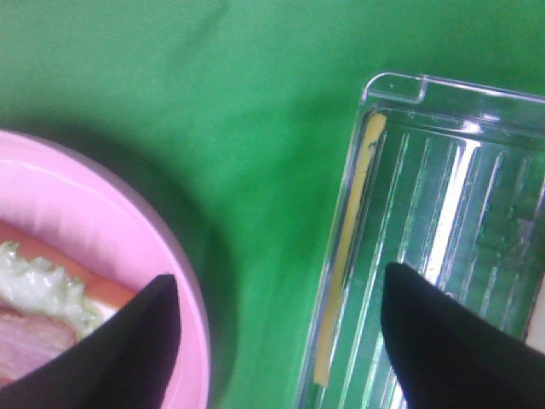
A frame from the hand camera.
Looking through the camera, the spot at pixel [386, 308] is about eleven centimetres away.
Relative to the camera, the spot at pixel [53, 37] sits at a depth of twenty-one centimetres.
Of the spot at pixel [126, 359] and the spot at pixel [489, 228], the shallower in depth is the spot at pixel [126, 359].
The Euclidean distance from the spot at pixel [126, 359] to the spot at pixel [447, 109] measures seventeen centimetres.
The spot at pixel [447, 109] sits twenty centimetres from the camera.
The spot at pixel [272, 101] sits twenty centimetres from the camera.
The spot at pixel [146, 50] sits twenty centimetres from the camera.
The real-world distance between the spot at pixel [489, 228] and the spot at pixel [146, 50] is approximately eighteen centimetres.
